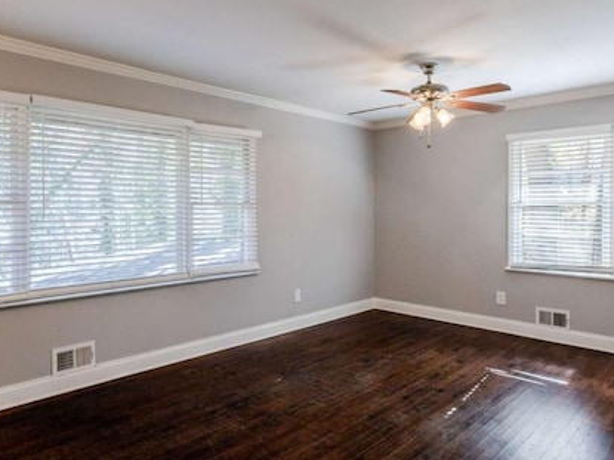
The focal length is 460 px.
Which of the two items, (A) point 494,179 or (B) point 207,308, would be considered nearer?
(B) point 207,308

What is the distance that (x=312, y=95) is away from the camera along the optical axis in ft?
15.4

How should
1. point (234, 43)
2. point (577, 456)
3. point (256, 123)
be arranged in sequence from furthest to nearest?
1. point (256, 123)
2. point (234, 43)
3. point (577, 456)

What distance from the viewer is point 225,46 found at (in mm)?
3269

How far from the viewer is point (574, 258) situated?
188 inches

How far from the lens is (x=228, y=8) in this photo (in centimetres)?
266

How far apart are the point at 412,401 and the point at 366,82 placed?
273cm

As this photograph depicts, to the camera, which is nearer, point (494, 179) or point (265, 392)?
point (265, 392)

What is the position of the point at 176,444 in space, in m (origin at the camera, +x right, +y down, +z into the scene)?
(-0.77, 1.26, 2.69)

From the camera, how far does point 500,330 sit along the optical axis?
5.23 m

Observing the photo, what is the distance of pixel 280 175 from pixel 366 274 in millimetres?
1993

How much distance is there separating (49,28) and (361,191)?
4060 mm

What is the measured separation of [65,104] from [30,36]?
19.7 inches

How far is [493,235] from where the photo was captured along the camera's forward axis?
17.3 ft

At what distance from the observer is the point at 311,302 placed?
5.43 metres

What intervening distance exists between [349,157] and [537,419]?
143 inches

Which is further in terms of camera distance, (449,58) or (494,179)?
(494,179)

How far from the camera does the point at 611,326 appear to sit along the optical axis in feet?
15.0

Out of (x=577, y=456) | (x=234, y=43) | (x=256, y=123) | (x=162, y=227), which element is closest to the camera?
(x=577, y=456)

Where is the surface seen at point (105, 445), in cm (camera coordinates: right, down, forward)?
(-118, 127, 265)

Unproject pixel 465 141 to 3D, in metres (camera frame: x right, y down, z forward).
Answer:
(1.83, -1.03, 5.43)

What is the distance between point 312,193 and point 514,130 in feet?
7.49

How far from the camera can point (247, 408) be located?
10.5 ft
